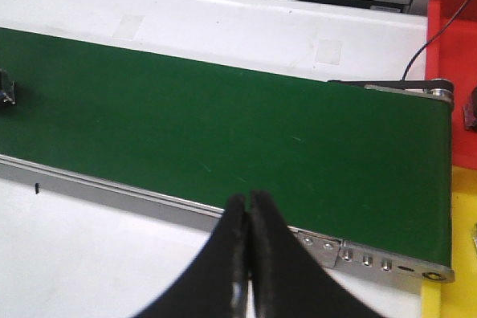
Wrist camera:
Horizontally, the red tray @ x=459, y=57 is offset from the gripper to the right.
